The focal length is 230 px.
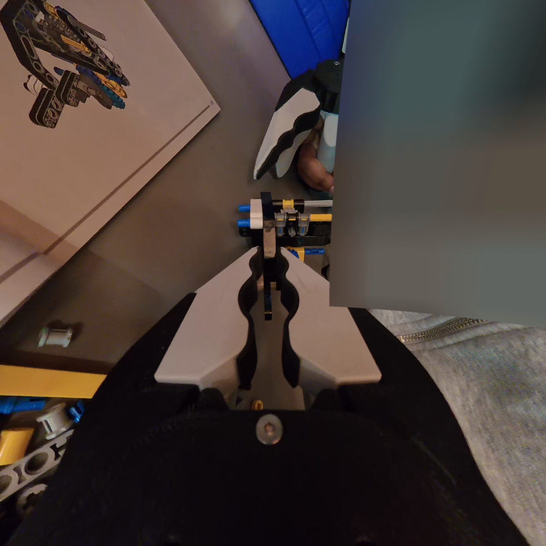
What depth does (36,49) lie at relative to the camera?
99mm

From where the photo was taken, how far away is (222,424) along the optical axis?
0.051 metres

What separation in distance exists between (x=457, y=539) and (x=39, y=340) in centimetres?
11.9

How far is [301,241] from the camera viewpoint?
0.532 feet

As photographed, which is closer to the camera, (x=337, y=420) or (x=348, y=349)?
(x=337, y=420)

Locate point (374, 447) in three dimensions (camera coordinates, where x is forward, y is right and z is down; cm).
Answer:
(4.7, 2.1, 3.6)

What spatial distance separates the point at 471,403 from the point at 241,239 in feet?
0.782

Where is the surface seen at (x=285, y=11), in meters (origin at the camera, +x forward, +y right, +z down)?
(0.305, 0.017, -0.348)

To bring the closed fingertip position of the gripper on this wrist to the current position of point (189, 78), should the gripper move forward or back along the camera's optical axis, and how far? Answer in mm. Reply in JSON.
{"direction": "forward", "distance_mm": 20}

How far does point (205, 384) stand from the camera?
0.063 metres

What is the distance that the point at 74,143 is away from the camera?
0.334 feet

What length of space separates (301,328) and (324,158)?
23.2 cm

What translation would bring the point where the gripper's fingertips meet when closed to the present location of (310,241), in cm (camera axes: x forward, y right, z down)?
(1.0, 2.7, -0.8)

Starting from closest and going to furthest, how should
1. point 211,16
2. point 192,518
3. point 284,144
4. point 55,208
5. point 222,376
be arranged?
point 192,518 < point 222,376 < point 55,208 < point 284,144 < point 211,16

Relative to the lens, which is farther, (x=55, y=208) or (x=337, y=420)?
(x=55, y=208)

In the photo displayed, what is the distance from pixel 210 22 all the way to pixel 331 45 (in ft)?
0.614

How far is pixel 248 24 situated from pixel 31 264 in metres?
0.386

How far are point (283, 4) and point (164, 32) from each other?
244mm

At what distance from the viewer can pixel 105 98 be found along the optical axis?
11.8 cm

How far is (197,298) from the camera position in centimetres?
9.3

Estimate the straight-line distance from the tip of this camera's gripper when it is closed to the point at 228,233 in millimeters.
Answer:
40

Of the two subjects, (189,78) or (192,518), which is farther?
(189,78)

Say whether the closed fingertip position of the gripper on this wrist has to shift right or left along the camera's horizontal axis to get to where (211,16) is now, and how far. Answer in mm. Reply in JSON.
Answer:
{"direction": "left", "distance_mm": 60}

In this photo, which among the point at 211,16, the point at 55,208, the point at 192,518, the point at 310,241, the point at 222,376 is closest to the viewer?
the point at 192,518

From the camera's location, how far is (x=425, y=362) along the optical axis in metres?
0.240

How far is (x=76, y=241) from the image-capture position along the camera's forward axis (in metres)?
0.093

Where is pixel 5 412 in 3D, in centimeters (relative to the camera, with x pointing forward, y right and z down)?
(6.8, -8.0, 4.2)
